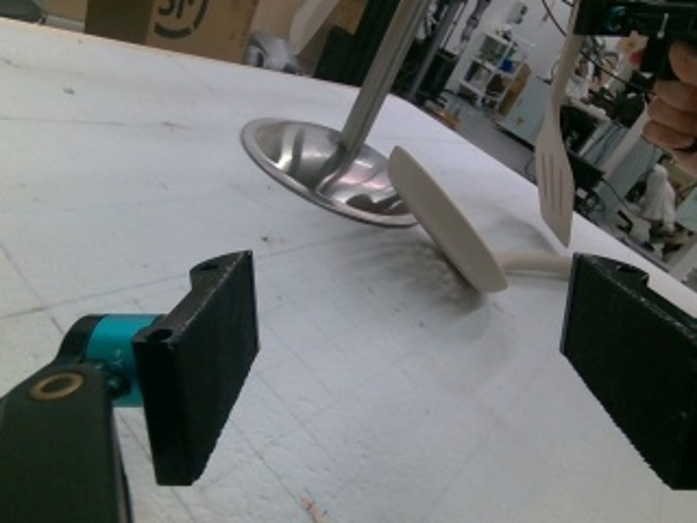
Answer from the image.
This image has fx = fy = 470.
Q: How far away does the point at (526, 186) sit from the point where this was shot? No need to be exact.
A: 24 inches
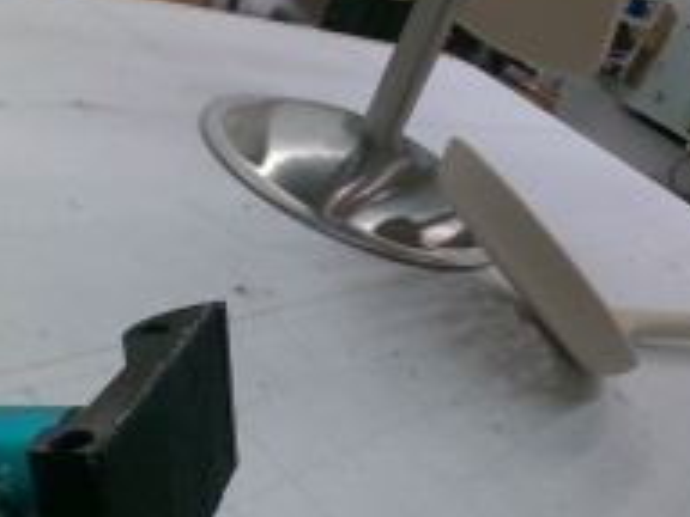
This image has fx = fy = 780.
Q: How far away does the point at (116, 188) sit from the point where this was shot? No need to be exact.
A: 11 inches
